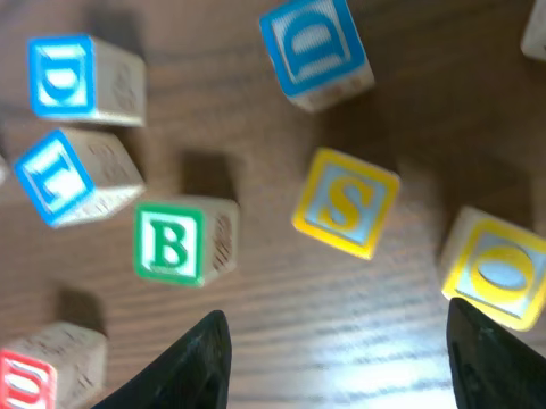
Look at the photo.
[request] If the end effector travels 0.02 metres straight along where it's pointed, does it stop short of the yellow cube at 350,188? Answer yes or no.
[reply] yes
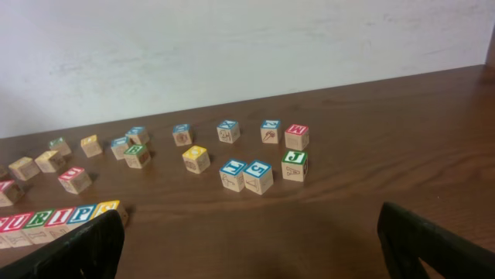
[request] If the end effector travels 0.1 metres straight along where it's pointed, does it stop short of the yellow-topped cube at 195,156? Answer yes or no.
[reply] yes
